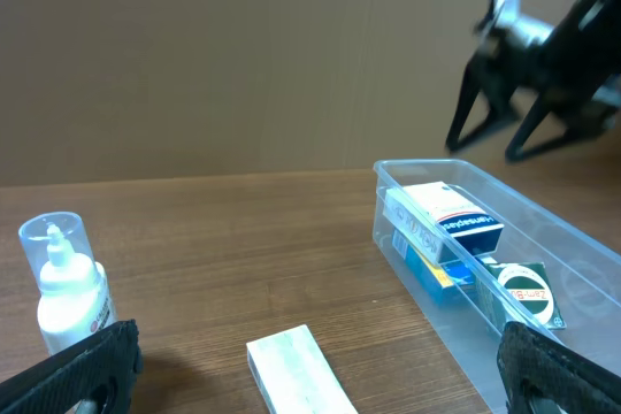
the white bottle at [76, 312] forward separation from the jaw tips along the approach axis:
9 cm
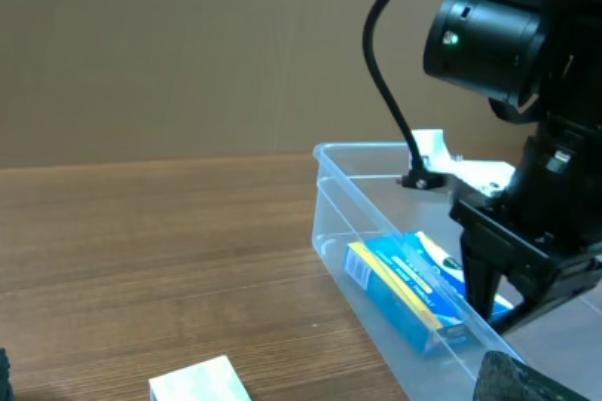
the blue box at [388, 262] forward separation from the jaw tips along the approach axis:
21 cm
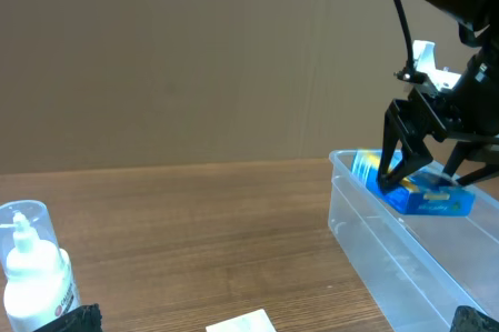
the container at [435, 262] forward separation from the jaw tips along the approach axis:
15 cm
